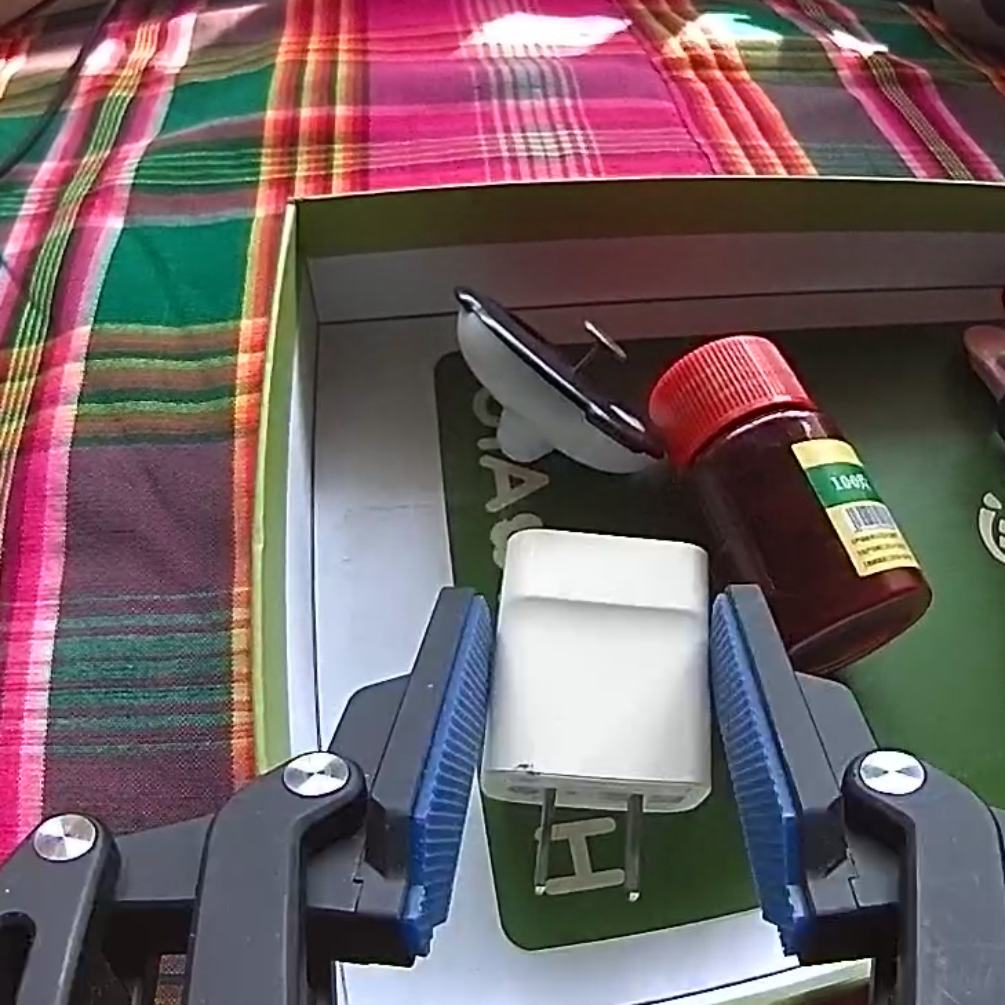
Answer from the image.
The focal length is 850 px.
Tell me the width of the bottle near [798, 523] in the real world. No need to be exact. Reply in plain English.
Maybe 3 centimetres.

